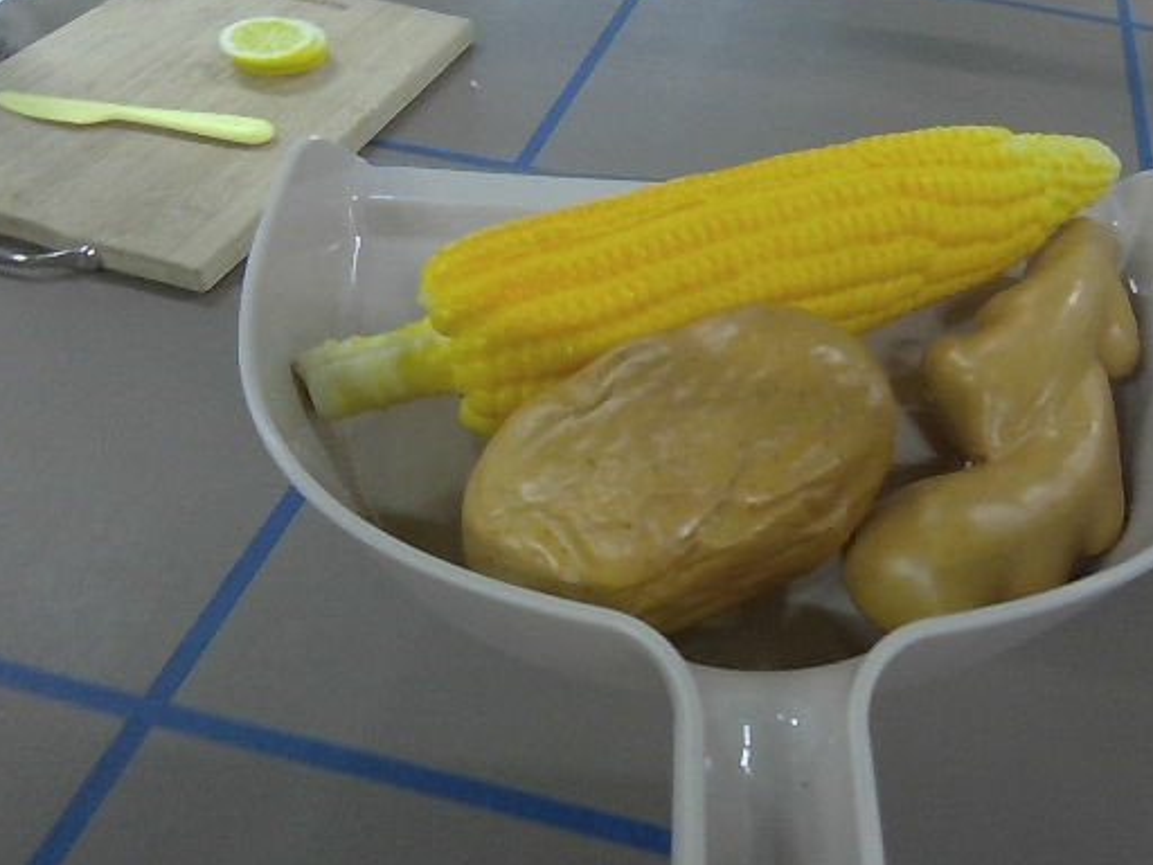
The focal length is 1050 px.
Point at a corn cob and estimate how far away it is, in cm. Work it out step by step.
Position in the image: (865, 230)
Opposite edges: (302, 379), (1118, 162)
Size in the image = √((1118 - 302)² + (379 - 162)²) = 844 px
Physical size ≈ 18.9 cm
Distance from the camera = focal length × physical size / size in the image = 1050 × 18.9 / 844 = 23.5 cm
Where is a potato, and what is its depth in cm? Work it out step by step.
Position in the image: (714, 456)
Opposite edges: (620, 347), (737, 603)
Size in the image = √((737 - 620)² + (603 - 347)²) = 281 px
Physical size ≈ 5.7 cm
Distance from the camera = focal length × physical size / size in the image = 1050 × 5.7 / 281 = 21.3 cm
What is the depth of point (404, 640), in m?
0.411
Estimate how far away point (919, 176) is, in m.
0.230
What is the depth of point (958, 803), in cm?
38.0
